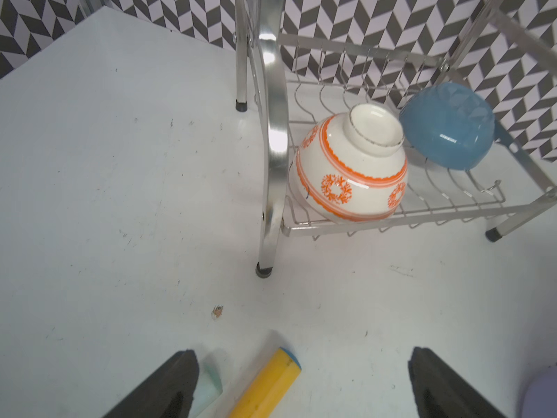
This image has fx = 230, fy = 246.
Prompt: Taking 10 centimetres as the threshold, is the spot at pixel (181, 250) beyond it from the camera? Write 1 for yes and 0 for no.
Response: 1

Prompt: Taking 10 centimetres as the threshold, is the spot at pixel (66, 338) beyond it from the camera? Write 1 for yes and 0 for no.
Response: 1

Prompt: Taking 40 centimetres as the threshold, is the spot at pixel (134, 307) beyond it from the camera? Write 1 for yes and 0 for no.
Response: 0

Prompt: Taking 10 centimetres as the threshold, is the spot at pixel (308, 264) beyond it from the camera? Write 1 for yes and 0 for no.
Response: 1

Prompt: Taking 13 centimetres as the threshold, is the spot at pixel (351, 382) beyond it from the camera? Write 1 for yes and 0 for no.
Response: 1

Prompt: Taking 9 centimetres as the threshold, is the spot at pixel (238, 314) beyond it from the camera? Write 1 for yes and 0 for no.
Response: 1

Prompt: Tell me the distance from the viewpoint to the spot at pixel (155, 235). I need it in centimeters. Round it. Answer in a sentence.
Response: Looking through the camera, the spot at pixel (155, 235) is about 24 centimetres away.

Prompt: Determine the distance from the spot at pixel (238, 314) to the spot at pixel (134, 307). I need it in centimeters. Round it. Answer in a sentence.
Response: Measured in 3D, the distance from the spot at pixel (238, 314) to the spot at pixel (134, 307) is 9 centimetres.

